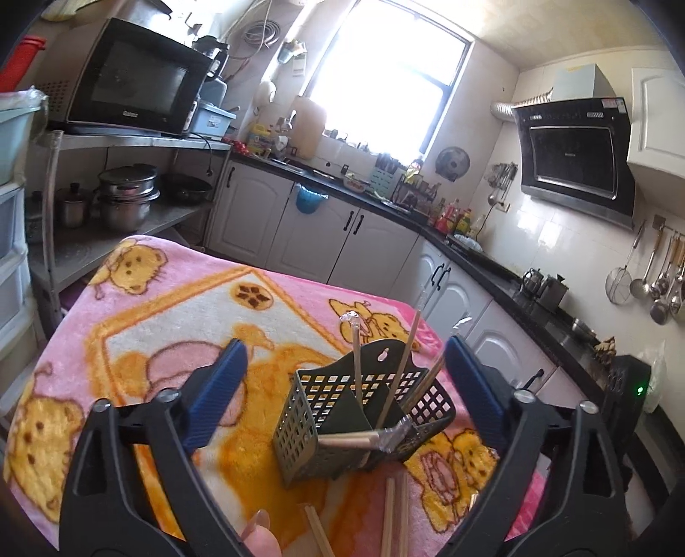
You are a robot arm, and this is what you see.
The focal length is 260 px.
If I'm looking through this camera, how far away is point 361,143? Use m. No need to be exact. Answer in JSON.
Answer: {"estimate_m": 1.91}
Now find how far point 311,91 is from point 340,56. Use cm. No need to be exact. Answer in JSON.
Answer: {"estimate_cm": 42}
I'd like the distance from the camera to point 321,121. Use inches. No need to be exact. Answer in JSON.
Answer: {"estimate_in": 71}
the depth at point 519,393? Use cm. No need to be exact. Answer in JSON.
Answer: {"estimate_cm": 7}
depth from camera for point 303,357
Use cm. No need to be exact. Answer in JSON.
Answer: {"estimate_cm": 41}
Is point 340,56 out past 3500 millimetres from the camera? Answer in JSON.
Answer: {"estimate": false}
